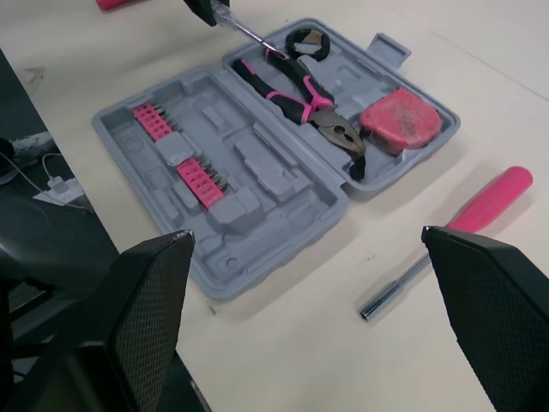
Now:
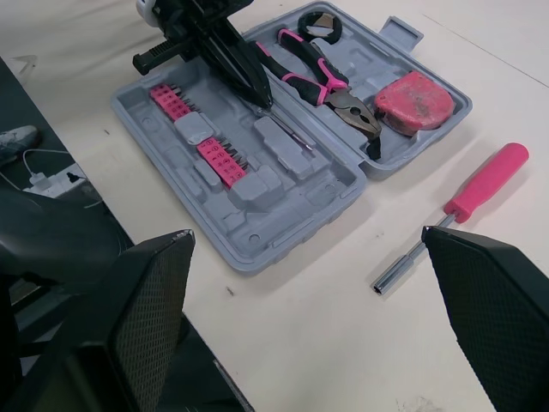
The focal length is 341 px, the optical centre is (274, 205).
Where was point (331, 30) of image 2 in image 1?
[319, 47]
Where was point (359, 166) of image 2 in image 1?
[341, 186]
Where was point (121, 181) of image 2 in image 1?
[100, 203]
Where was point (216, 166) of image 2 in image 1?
[194, 188]
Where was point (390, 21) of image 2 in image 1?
[378, 37]
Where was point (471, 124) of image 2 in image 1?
[460, 143]
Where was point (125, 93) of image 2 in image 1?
[108, 113]
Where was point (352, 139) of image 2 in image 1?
[335, 159]
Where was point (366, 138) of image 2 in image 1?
[350, 158]
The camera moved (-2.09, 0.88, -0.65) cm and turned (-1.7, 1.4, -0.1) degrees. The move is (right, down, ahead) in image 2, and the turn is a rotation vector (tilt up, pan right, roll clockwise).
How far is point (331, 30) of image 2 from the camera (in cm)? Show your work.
Match in image 1: (319, 47)
Lens distortion: small
Corrected for the turn = (319, 47) rotated by (1.7, -1.4, 0.1) degrees = (311, 35)
Disparity in x = 311 - 331 = -20 px
Pixels from centre = 311 - 274 = 37 px
Depth = (focal length * move right - pixels from centre * move ahead) / disparity = (341 * (-2.09) - 37 * (-0.65)) / (-20) = (-712.69 - (-24.05)) / (-20) = -688.64 / (-20) = 34.4 cm
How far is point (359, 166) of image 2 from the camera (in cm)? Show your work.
Match in image 1: (341, 186)
Lens distortion: small
Corrected for the turn = (341, 186) rotated by (1.7, -1.4, 0.1) degrees = (333, 176)
Disparity in x = 333 - 359 = -26 px
Pixels from centre = 333 - 274 = 59 px
Depth = (focal length * move right - pixels from centre * move ahead) / disparity = (341 * (-2.09) - 59 * (-0.65)) / (-26) = (-712.69 - (-38.35)) / (-26) = -674.34 / (-26) = 25.9 cm
